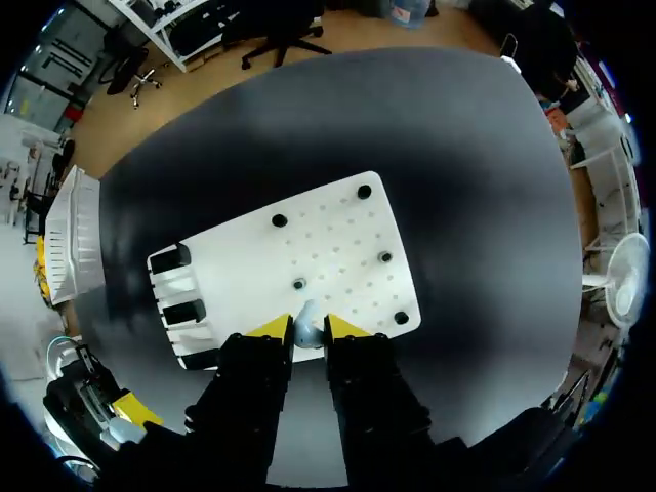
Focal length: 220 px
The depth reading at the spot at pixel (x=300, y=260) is 19.9 cm.
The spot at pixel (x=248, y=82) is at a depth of 22.5 cm.
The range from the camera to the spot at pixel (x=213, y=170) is 22.3 cm.
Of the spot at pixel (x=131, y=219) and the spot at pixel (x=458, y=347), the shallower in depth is the spot at pixel (x=458, y=347).
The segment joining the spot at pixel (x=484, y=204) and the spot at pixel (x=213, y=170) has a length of 30.6 cm.
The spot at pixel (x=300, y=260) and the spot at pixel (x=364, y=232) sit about 6.3 cm from each other.
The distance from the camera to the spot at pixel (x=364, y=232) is 19.3 cm.
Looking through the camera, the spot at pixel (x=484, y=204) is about 18.2 cm away.
